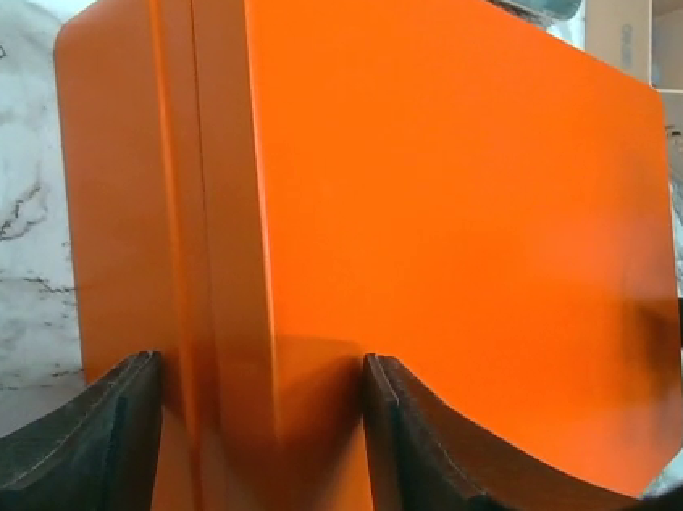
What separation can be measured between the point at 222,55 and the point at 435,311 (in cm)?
8.4

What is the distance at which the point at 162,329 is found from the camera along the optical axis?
0.142 metres

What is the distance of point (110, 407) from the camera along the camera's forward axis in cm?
10.4

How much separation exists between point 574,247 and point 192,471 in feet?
0.563

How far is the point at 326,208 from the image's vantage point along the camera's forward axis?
0.137 metres

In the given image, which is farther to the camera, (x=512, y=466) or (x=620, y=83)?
(x=620, y=83)

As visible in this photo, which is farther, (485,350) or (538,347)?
(538,347)

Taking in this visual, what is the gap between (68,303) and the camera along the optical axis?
0.560ft

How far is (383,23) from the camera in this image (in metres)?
0.158

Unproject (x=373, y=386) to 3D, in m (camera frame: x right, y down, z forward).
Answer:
(0.006, 0.025, 0.121)

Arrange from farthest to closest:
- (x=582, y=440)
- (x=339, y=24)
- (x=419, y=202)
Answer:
(x=582, y=440), (x=419, y=202), (x=339, y=24)

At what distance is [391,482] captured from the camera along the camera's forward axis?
86 millimetres

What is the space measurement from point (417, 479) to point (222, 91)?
0.085 m

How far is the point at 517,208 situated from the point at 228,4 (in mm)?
121

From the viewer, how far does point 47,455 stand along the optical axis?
0.081 meters

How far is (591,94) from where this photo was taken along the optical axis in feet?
0.897

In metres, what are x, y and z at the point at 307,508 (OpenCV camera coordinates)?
(-0.007, 0.051, 0.124)

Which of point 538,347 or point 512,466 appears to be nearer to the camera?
point 512,466

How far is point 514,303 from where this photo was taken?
20.4 centimetres

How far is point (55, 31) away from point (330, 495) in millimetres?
144

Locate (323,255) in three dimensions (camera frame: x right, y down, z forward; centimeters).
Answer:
(-0.4, 0.0, 13.5)

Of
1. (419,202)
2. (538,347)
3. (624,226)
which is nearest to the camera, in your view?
(419,202)
